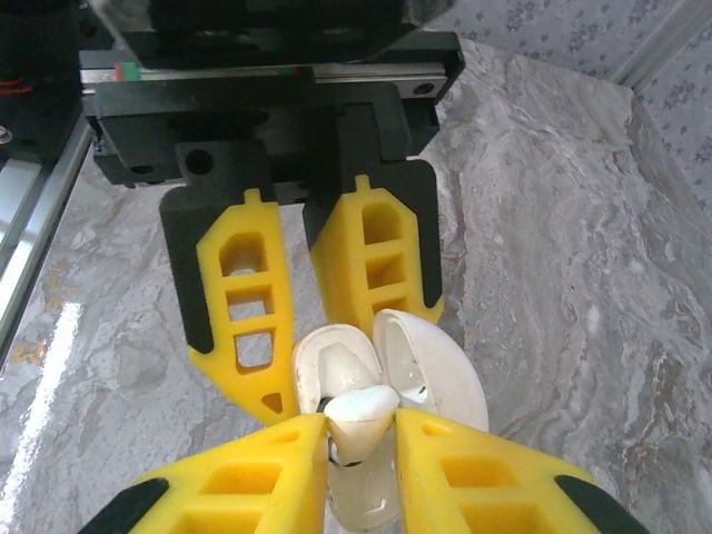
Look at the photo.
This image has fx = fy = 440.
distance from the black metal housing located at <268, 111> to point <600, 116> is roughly 25.8 inches
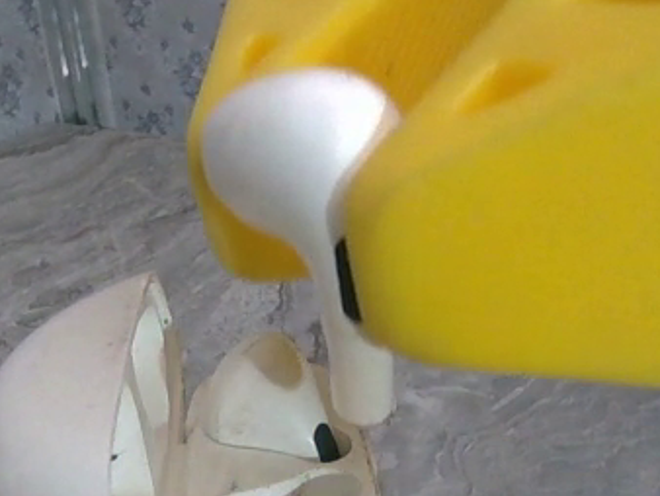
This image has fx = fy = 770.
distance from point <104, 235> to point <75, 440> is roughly 19.3 inches
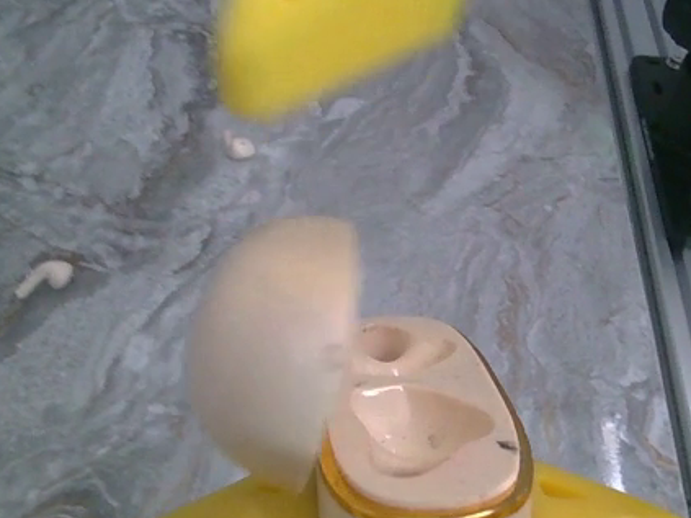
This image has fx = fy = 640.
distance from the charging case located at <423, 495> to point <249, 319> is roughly 0.9 inches
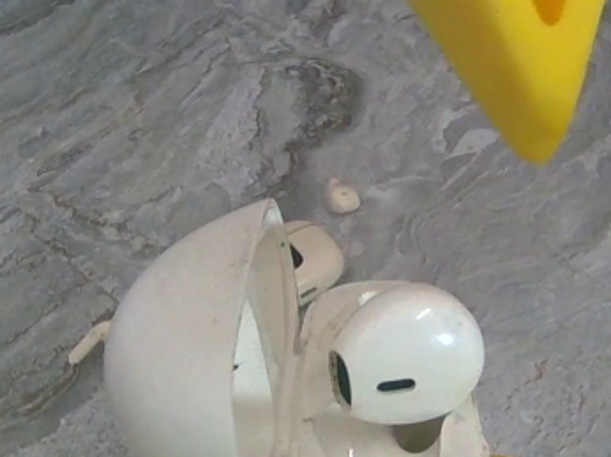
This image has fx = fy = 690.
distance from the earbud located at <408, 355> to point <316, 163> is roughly 14.3 inches
